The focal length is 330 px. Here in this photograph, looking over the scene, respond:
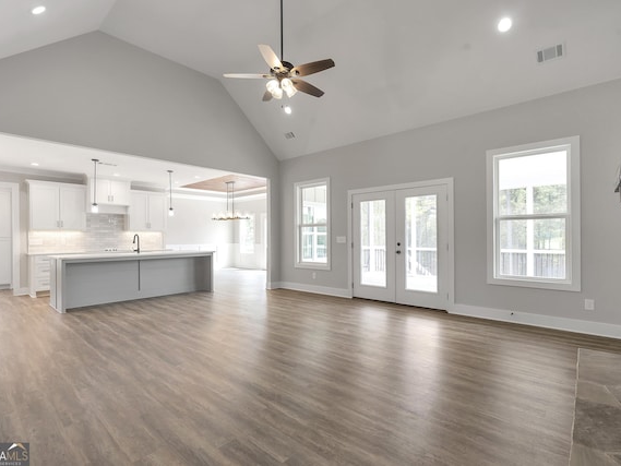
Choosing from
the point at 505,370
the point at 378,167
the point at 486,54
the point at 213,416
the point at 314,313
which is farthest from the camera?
the point at 378,167

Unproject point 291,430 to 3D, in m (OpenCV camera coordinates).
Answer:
(-0.12, 1.24, 2.05)

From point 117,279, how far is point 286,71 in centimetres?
504

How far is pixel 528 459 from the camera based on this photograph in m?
1.76

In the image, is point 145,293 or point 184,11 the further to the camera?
point 145,293

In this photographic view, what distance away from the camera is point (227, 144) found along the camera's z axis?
6734 mm

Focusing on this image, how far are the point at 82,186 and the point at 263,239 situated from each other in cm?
602

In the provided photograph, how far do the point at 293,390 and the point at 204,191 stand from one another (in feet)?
34.1

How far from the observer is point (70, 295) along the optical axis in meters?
5.53

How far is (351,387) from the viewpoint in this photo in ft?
8.59

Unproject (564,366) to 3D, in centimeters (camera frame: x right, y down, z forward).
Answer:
(235, 123, 302)

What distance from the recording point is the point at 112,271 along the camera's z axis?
604cm

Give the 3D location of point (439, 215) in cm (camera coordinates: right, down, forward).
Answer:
(211, -29, 534)

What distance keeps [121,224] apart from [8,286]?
2785mm

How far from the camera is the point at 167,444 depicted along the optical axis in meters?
1.90

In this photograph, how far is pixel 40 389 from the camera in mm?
2597

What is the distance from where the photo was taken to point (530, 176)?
14.9 feet

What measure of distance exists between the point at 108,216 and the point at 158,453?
8489mm

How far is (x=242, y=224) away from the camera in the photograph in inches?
517

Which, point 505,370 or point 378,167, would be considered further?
point 378,167

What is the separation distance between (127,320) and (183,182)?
208 inches

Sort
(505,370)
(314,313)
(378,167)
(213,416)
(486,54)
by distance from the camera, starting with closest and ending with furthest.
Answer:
(213,416)
(505,370)
(486,54)
(314,313)
(378,167)
